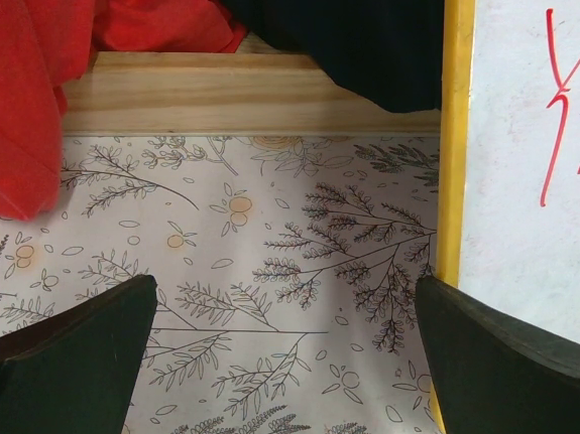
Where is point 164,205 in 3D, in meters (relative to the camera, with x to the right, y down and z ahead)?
(-0.072, -0.006, 0.250)

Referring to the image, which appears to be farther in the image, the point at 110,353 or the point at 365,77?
the point at 365,77

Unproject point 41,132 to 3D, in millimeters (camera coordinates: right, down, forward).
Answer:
(-108, -37, 189)

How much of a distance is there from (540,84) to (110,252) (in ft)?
0.681

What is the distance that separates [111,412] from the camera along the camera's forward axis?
111 mm

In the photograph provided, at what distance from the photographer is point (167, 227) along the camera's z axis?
242mm

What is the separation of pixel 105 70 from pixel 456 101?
189mm

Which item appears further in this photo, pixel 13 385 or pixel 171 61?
pixel 171 61

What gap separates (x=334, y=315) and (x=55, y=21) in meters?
0.188

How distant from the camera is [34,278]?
0.726 ft

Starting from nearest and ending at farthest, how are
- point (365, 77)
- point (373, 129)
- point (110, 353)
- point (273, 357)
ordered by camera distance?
point (110, 353) < point (273, 357) < point (365, 77) < point (373, 129)

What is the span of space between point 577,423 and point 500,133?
82mm

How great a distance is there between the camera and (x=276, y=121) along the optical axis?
0.272 metres

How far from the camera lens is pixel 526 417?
7.9cm

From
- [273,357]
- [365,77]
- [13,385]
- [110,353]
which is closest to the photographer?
[13,385]

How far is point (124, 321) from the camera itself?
0.119 meters

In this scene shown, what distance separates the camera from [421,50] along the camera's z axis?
200 mm

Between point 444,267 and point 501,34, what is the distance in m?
0.068

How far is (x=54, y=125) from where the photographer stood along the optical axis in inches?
7.64

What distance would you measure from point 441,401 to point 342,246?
0.123m

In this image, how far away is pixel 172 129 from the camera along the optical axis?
27.3cm

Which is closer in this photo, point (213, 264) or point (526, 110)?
point (526, 110)

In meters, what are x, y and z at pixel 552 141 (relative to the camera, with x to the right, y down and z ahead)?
(0.078, -0.022, 0.127)
